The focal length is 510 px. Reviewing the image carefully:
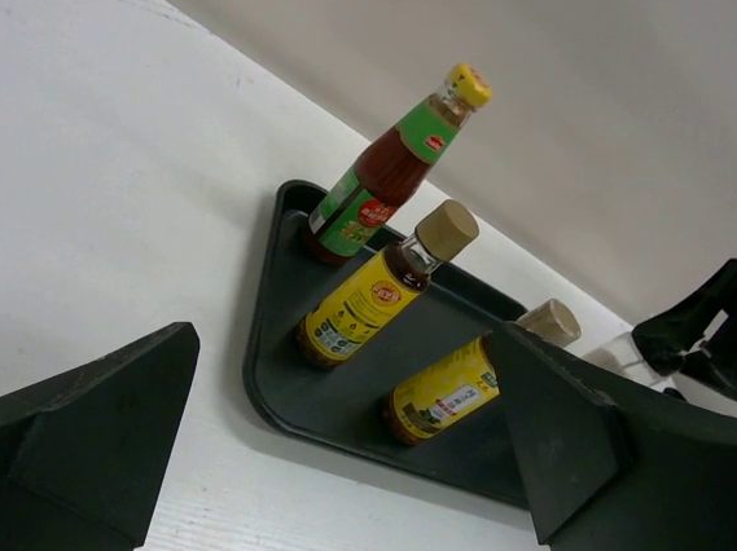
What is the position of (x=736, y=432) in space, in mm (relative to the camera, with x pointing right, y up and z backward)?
(50, -21, -68)

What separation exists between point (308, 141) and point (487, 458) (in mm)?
359

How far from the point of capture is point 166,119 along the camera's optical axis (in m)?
0.42

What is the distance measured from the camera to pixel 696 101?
607mm

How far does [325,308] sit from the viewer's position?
0.34 m

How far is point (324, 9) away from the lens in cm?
56.1

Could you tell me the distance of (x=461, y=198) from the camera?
73.6cm

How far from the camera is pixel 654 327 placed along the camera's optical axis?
0.53 m

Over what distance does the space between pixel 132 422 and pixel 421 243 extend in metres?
0.21

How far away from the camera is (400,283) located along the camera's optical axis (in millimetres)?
306

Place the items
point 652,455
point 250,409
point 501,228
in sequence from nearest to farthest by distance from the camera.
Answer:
point 652,455
point 250,409
point 501,228

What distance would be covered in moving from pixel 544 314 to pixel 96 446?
0.835ft

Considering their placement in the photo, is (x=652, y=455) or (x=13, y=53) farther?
(x=13, y=53)

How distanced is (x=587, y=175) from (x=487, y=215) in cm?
14.5

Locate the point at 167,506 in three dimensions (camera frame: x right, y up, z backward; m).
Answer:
(-0.101, -0.116, -0.249)

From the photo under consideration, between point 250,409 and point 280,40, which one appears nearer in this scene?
point 250,409

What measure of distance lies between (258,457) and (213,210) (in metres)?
0.19

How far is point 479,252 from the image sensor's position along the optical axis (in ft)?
2.12

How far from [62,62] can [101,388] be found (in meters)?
0.39

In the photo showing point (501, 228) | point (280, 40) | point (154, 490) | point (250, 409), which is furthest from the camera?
point (501, 228)

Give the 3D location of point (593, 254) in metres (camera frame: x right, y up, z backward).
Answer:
(0.348, 0.033, -0.783)

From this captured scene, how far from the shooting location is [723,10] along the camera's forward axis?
53.8 centimetres

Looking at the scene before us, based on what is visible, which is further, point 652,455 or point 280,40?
point 280,40
